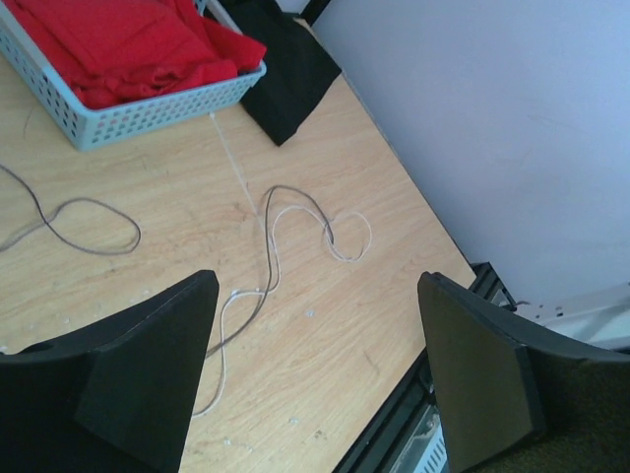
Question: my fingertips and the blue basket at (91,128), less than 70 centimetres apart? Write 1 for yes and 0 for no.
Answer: 1

